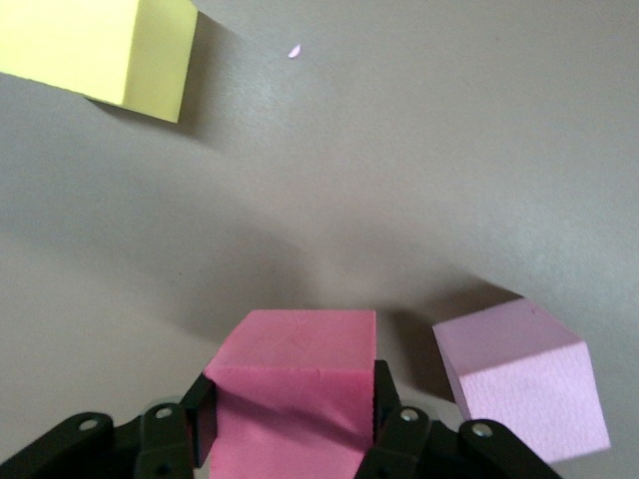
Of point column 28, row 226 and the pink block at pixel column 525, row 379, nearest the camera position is the pink block at pixel column 525, row 379.
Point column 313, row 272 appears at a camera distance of 243mm.
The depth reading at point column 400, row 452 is 93mm.
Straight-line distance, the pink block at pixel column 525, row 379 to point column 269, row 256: 154mm.
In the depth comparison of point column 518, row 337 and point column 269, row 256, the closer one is point column 518, row 337.
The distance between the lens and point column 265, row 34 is 217mm.
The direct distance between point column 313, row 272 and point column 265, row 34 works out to 141mm.
